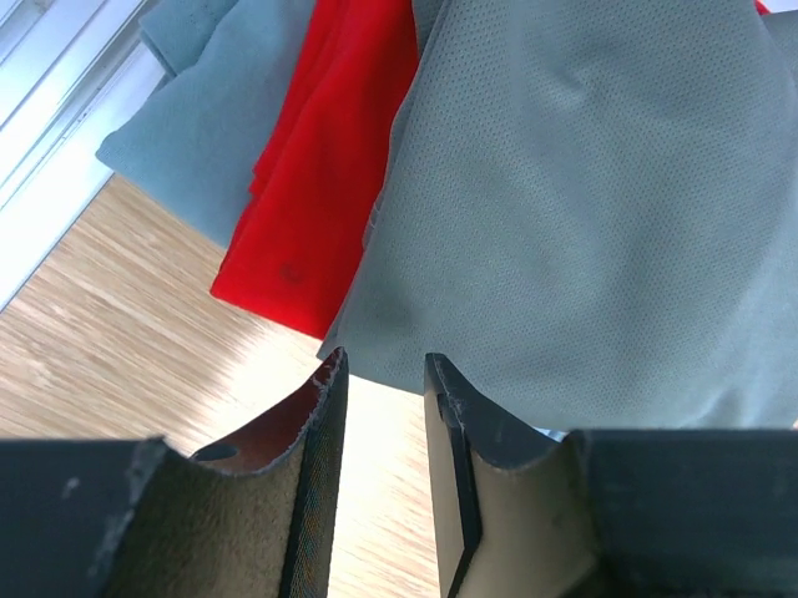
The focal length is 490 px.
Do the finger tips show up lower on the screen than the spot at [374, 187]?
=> Yes.
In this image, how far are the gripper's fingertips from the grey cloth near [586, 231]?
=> About 73 millimeters from the grey cloth near [586, 231].
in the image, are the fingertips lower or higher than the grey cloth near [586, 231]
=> The fingertips are lower in the image.
